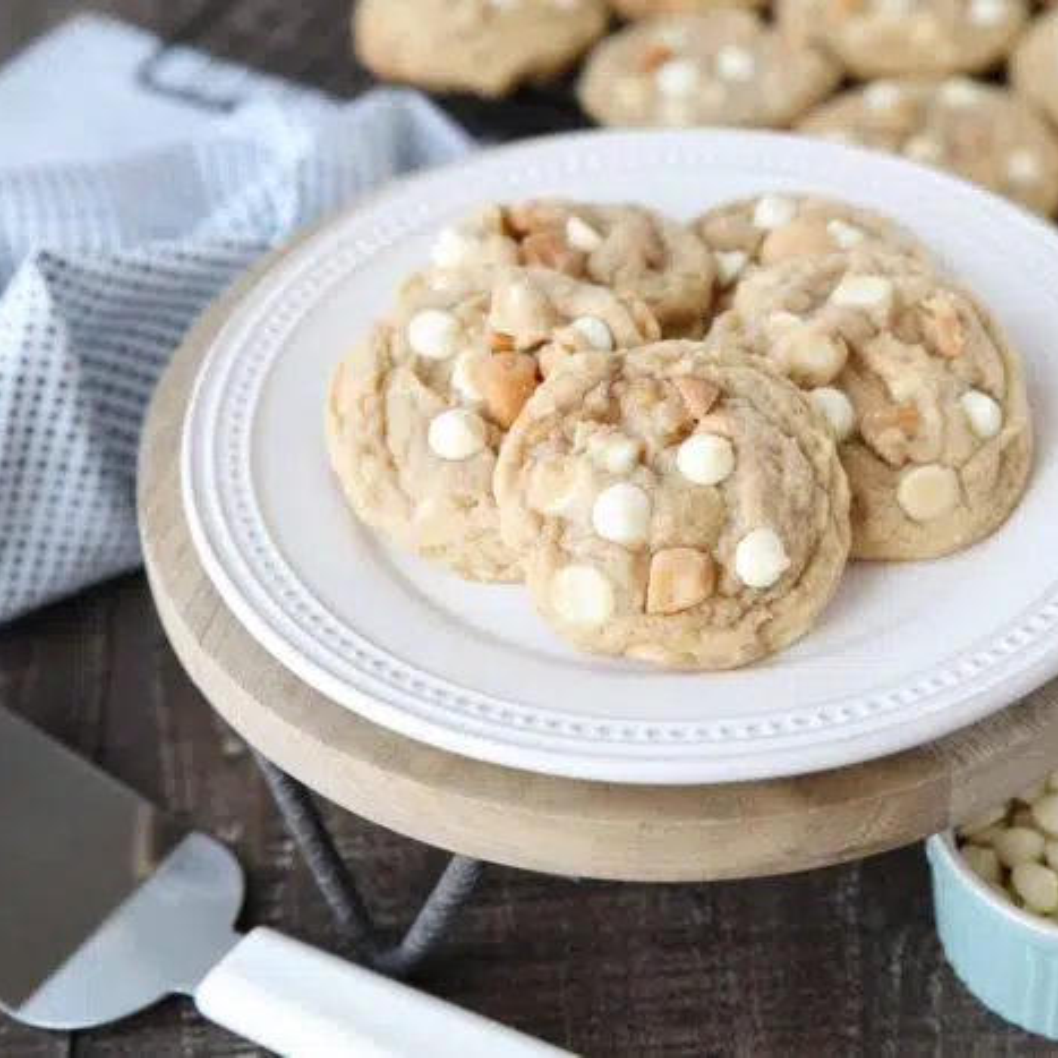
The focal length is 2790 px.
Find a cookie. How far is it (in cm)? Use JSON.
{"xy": [673, 508], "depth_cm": 67.0}
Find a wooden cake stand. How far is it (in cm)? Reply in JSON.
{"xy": [646, 814], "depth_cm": 65.1}
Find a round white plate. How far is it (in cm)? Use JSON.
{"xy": [637, 710], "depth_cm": 66.0}
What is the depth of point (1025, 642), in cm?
66.9
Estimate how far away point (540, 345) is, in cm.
70.9
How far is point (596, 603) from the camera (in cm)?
66.5
